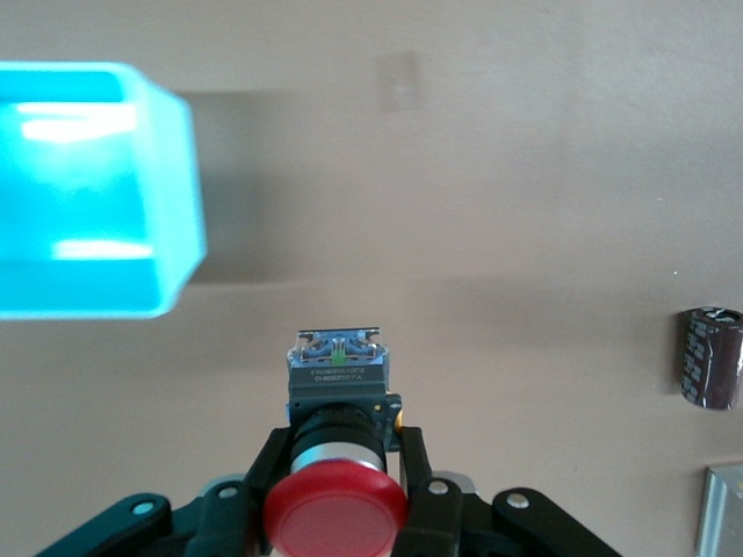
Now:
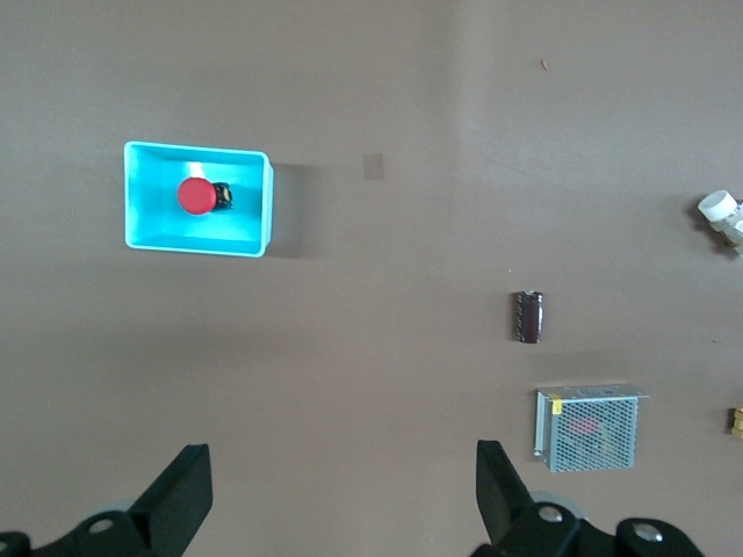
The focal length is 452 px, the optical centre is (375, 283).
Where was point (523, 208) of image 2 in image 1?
[714, 144]
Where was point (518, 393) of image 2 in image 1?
[675, 475]
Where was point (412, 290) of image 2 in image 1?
[488, 323]
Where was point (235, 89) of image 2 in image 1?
out of view
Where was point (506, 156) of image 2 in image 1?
[690, 29]
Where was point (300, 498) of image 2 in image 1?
out of view
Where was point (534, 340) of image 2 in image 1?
[723, 405]
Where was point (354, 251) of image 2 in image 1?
[372, 260]
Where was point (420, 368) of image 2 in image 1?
[504, 450]
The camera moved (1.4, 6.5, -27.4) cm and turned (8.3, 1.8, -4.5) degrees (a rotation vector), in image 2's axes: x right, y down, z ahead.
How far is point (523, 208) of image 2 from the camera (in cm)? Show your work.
In image 1: (714, 144)
Lens distortion: small
With the camera's turn undone = (714, 144) rotated by (-8.3, -1.8, 4.5) degrees = (690, 240)
Shift in x = 690 - 523 = 167 px
Pixels from centre = 690 - 375 = 315 px
Depth = (focal length * move right - pixels from centre * move ahead) / shift = (452 * 1.4 - 315 * (-27.4)) / 167 = (632.8 - (-8631)) / 167 = 9263.8 / 167 = 55.5 cm
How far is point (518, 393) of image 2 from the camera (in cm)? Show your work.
In image 1: (675, 475)
Lens distortion: small
With the camera's turn undone = (675, 475) rotated by (-8.3, -1.8, 4.5) degrees = (658, 578)
Shift in y = 578 - 393 = 185 px
Pixels from centre = 578 - 283 = 295 px
Depth = (focal length * move down - pixels from centre * move ahead) / shift = (452 * 6.5 - 295 * (-27.4)) / 185 = (2938 - (-8083)) / 185 = 11021 / 185 = 59.6 cm
